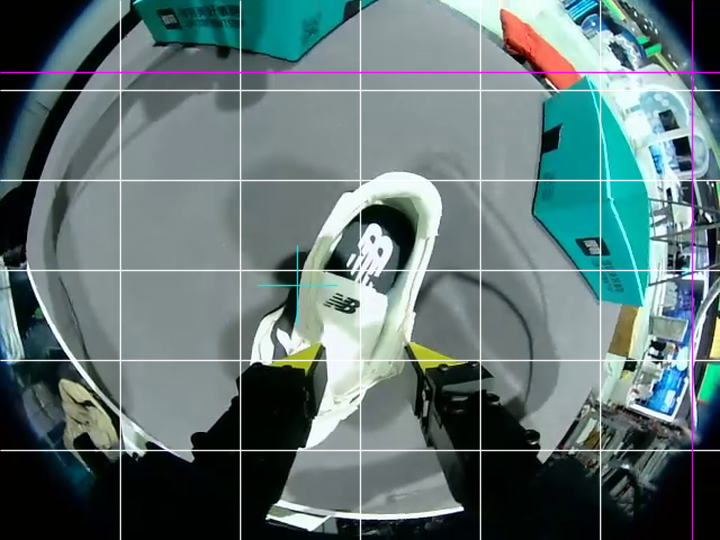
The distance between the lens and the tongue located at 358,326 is 161 millimeters.
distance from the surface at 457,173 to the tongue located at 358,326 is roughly 222 millimeters
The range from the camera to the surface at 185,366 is 207 millimeters.
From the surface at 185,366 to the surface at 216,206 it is 196 millimeters.
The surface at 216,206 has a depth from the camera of 217 millimeters.
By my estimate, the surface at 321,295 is 155 millimeters from the camera.
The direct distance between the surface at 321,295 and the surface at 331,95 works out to 239 millimeters.
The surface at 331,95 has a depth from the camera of 239 millimeters.
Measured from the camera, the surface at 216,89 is 208 millimeters away.
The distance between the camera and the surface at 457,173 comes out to 269 millimeters.
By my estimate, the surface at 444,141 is 266 millimeters from the camera.
